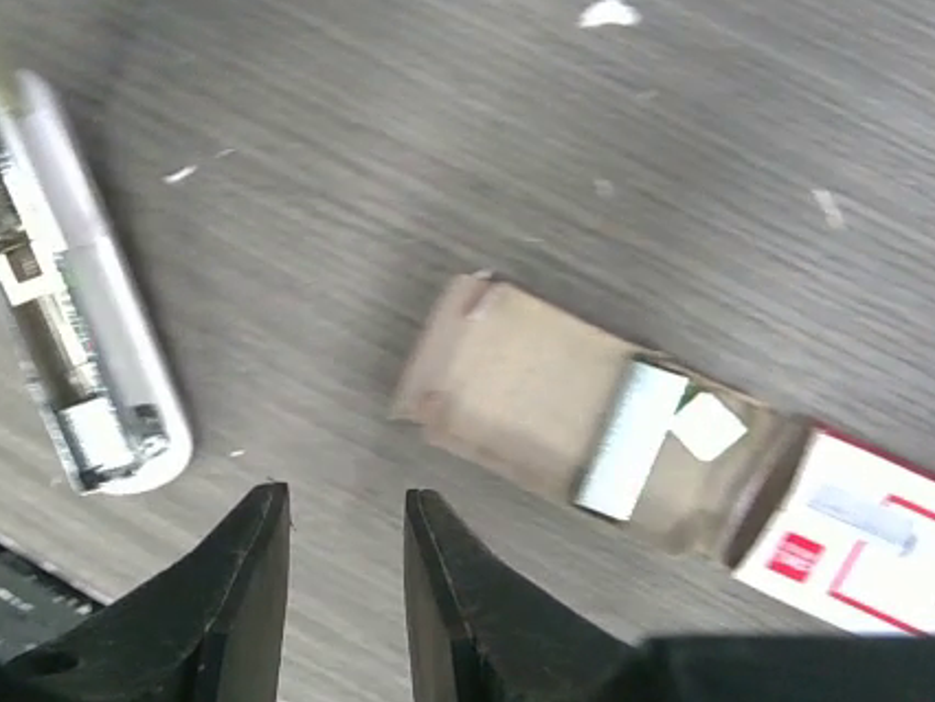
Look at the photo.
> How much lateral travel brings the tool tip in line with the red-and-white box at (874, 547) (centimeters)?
About 11.6 centimeters right, I think.
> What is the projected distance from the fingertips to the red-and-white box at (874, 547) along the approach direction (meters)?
Approximately 0.014 meters.
